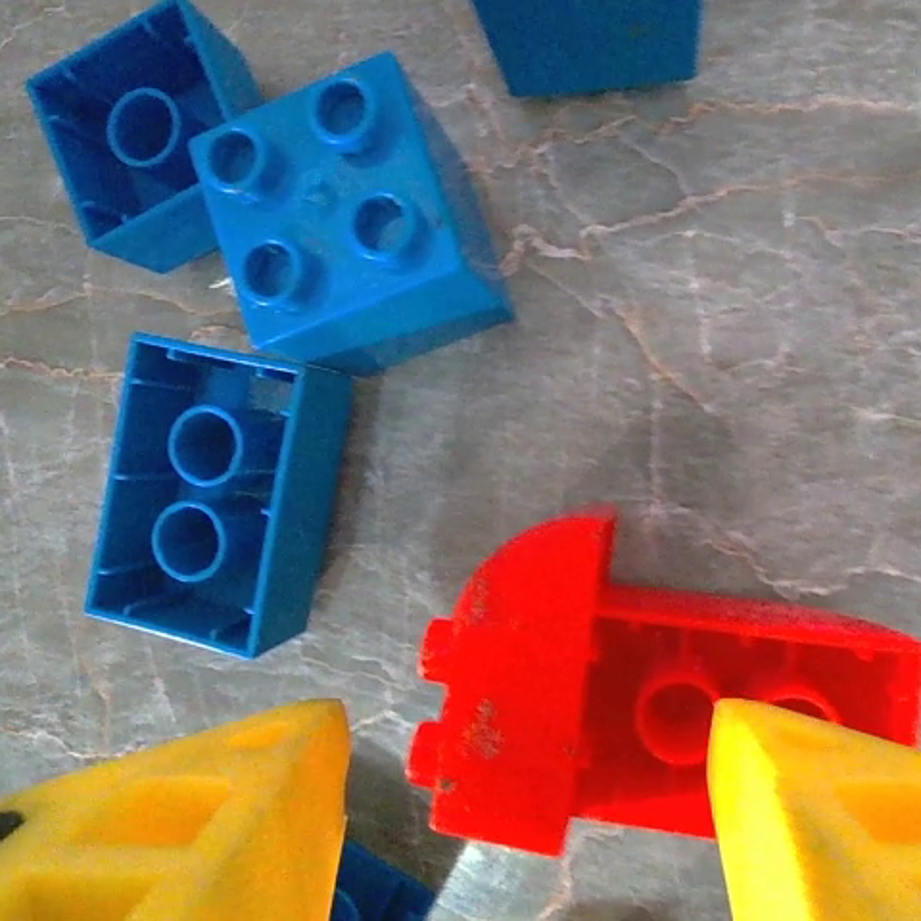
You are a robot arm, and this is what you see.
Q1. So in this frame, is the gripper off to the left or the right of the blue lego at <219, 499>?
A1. Right.

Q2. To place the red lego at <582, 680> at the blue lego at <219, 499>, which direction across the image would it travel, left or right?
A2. Left.

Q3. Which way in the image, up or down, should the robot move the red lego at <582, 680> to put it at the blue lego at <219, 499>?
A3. Up.

